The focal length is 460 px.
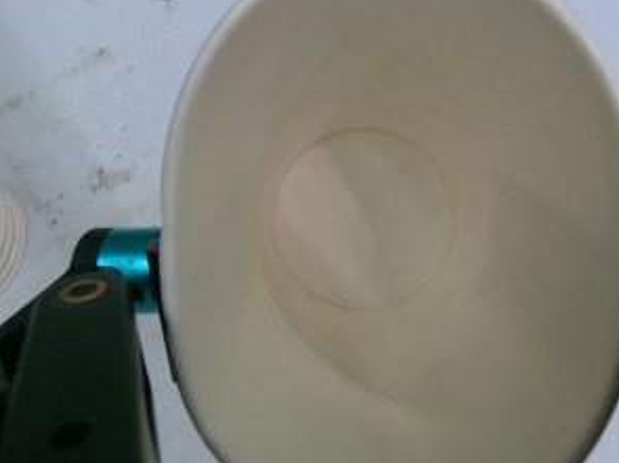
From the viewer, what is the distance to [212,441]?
0.066 meters

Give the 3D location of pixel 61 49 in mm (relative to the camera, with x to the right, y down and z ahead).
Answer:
(-137, -101, 259)

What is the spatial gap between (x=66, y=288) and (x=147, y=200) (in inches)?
6.83

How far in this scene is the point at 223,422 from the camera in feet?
0.223

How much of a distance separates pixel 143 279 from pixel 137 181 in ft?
0.565

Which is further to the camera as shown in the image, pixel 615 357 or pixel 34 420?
pixel 615 357

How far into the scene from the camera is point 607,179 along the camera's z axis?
72 mm

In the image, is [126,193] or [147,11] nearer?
[126,193]

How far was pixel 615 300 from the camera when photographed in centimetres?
7.0

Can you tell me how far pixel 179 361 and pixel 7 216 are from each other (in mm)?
196

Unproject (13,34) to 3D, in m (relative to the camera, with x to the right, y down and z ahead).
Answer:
(-0.165, -0.111, 0.263)

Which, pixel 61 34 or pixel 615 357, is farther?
pixel 61 34

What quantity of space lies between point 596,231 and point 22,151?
0.262 metres

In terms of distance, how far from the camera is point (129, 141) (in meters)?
0.242

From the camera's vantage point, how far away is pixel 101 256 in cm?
7.9

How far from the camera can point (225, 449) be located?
6.6 centimetres

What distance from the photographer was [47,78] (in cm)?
25.4
